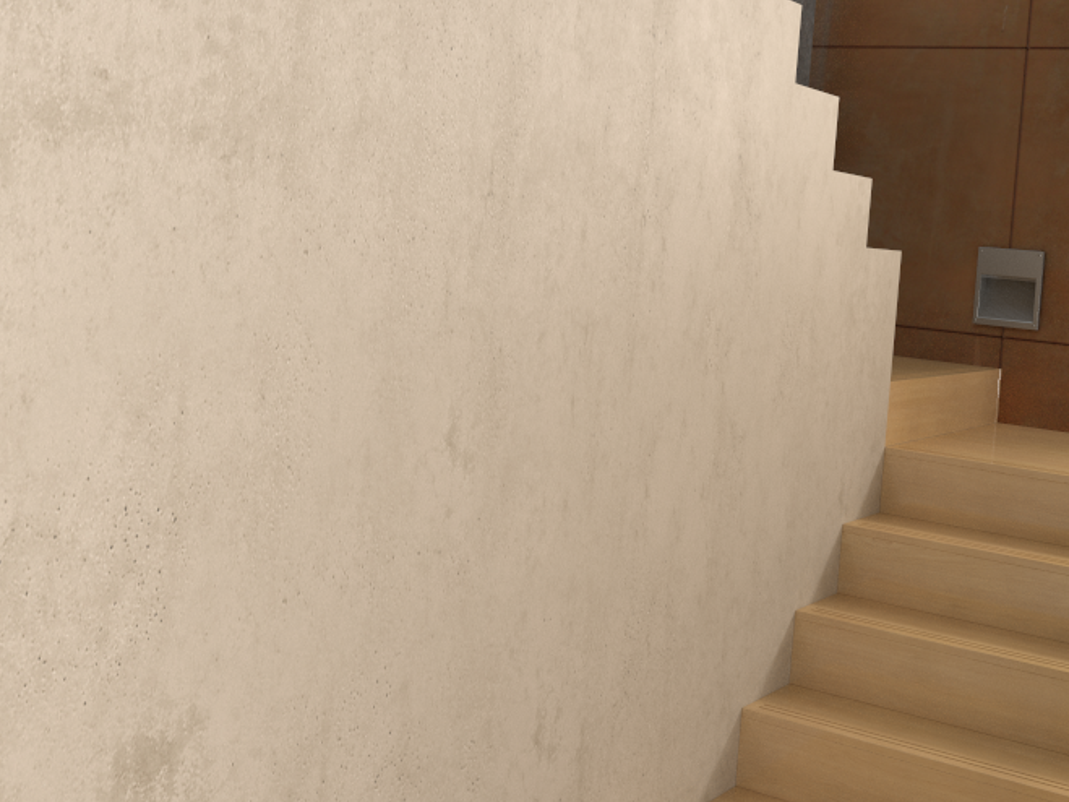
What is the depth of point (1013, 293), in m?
4.789
